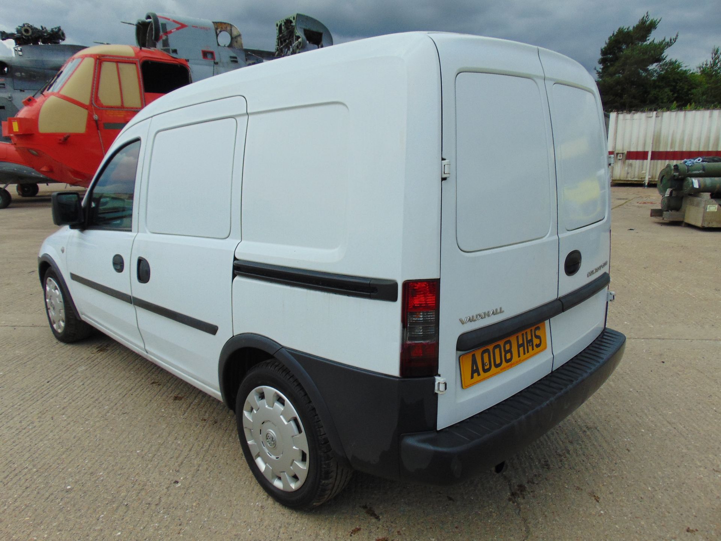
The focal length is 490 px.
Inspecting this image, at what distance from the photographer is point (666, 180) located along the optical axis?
389 inches

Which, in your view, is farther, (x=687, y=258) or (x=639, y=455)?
(x=687, y=258)

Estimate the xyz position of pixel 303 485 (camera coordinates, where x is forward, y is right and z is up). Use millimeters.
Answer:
(2160, -248, -938)

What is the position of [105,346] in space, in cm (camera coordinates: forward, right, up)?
(431, -222, -66)

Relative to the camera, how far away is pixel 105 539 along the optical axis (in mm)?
2135

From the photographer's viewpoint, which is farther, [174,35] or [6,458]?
[174,35]

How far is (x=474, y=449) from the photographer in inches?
71.4

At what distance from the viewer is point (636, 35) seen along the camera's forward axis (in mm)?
49188

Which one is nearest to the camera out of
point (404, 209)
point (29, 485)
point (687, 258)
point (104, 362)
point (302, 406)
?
point (404, 209)

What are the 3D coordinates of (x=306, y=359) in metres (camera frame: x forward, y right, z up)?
(2.02, -0.22, -0.36)

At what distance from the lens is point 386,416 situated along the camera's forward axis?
1.80 metres

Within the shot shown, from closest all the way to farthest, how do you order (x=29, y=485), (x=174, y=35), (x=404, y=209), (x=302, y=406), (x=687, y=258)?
(x=404, y=209), (x=302, y=406), (x=29, y=485), (x=687, y=258), (x=174, y=35)

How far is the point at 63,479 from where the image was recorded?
253 cm

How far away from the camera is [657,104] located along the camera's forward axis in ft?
145

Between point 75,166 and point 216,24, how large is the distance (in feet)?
16.9

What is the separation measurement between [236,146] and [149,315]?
1.27m

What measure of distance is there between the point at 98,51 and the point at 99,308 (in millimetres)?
8484

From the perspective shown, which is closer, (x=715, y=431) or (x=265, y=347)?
(x=265, y=347)

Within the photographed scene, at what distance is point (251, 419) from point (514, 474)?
1.37m

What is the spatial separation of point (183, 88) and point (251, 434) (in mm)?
1920

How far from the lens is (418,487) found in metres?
2.48

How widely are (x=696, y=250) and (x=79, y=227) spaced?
827cm

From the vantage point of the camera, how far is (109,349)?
4246 millimetres
